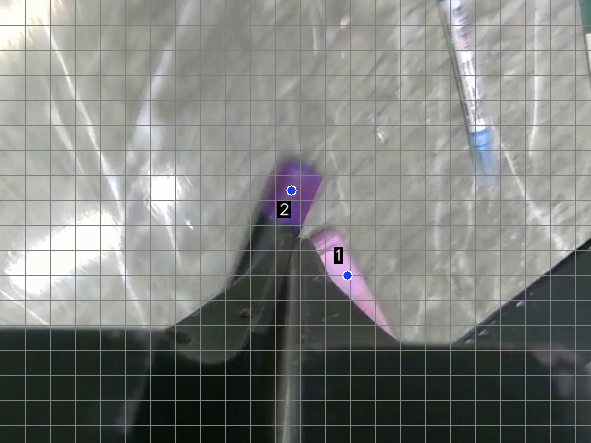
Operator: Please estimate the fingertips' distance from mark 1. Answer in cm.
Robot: 17.5 cm
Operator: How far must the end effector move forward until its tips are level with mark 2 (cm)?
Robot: 9.5 cm
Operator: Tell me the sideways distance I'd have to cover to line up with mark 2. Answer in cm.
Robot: left 0.8 cm
